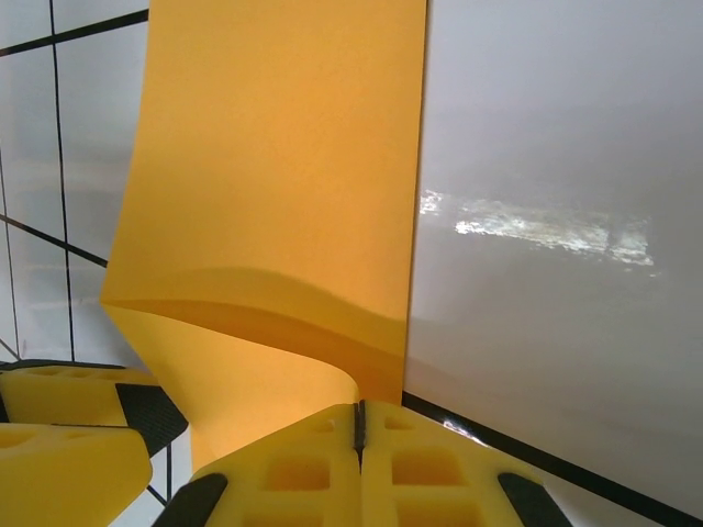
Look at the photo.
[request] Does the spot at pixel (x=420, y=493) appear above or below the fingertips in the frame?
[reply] Below.
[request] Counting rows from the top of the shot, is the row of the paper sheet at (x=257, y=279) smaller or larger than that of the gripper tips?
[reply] Smaller.
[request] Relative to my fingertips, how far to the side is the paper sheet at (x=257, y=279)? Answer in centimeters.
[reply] 3.0 to the left
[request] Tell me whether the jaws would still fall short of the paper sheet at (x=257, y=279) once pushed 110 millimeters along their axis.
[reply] No.
